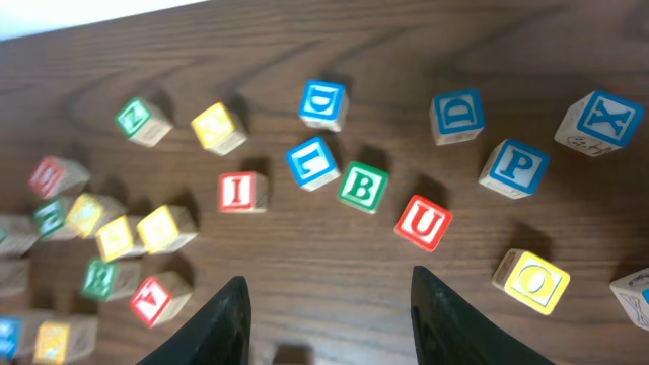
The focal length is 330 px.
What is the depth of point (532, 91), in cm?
25.5
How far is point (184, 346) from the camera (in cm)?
6.1
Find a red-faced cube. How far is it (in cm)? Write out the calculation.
Location: (424, 221)
Edges: (403, 212), (443, 234)
Span in pixels = sqrt((443 - 403)^2 + (234 - 212)^2) = 46 px
True span: about 3.0 cm
Distance from the camera = focal length * true span / span in pixels = 330 * 3.0 / 46 = 21.5 cm
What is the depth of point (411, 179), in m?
0.26
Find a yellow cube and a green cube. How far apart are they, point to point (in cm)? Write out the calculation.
Yellow cube: pixel (528, 278), depth: about 20.9 cm
Green cube: pixel (363, 186), depth: about 24.1 cm
Difference across the image: about 11.8 cm
Depth difference = 24.1 - 20.9 = 3.2 cm
Distance = sqrt(difference across the image^2 + depth difference^2) = sqrt(11.8^2 + 3.2^2) = 12.2 cm
